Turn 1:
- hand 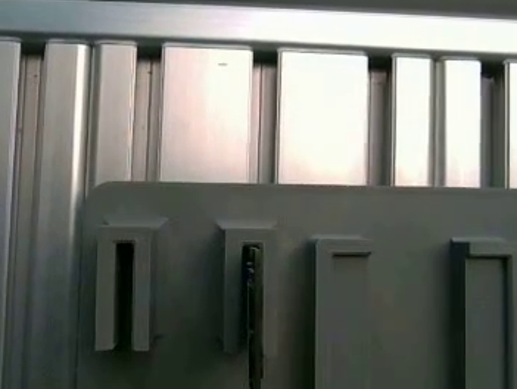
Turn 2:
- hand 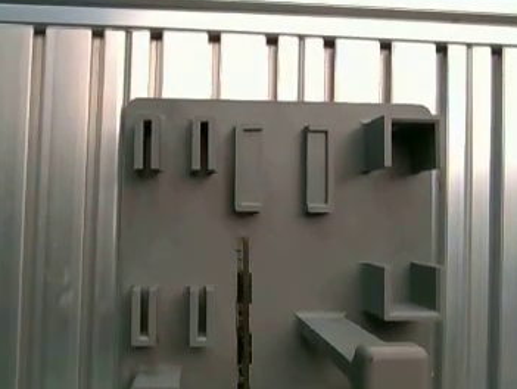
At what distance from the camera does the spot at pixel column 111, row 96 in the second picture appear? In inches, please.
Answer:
15.1
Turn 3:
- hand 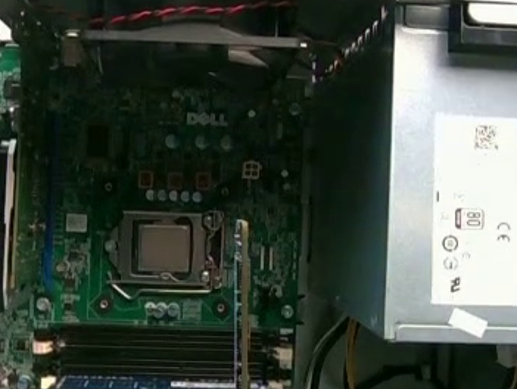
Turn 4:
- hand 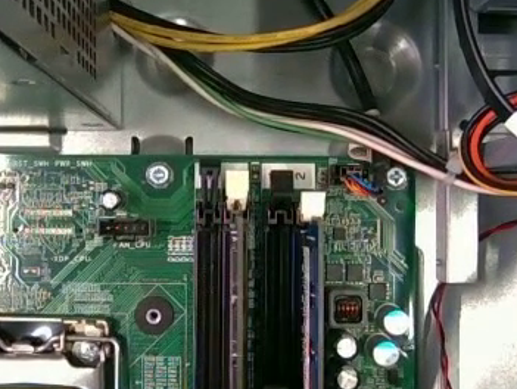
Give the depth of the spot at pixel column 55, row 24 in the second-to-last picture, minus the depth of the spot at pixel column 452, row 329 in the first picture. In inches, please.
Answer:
4.8
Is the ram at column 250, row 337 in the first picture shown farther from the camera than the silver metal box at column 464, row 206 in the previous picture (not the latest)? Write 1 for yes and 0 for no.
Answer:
0
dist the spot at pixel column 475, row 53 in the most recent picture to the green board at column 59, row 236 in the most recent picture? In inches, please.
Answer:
4.9
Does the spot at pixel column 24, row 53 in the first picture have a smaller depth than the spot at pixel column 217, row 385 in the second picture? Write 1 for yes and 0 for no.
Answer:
1
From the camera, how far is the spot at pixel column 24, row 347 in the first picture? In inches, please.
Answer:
7.2
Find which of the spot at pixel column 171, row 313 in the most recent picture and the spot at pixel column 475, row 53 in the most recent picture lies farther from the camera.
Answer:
spot at pixel column 171, row 313 in the most recent picture
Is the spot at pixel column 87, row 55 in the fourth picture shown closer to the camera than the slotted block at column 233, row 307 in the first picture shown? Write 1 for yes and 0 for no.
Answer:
1
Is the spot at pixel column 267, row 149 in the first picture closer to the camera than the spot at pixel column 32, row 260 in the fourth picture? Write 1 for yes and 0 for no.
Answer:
0
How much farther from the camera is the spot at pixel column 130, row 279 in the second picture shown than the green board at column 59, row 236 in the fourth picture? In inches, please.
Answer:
7.9
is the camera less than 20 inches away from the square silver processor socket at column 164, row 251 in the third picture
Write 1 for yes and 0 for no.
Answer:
1
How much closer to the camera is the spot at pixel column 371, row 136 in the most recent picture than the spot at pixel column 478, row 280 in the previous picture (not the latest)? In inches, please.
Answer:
2.8
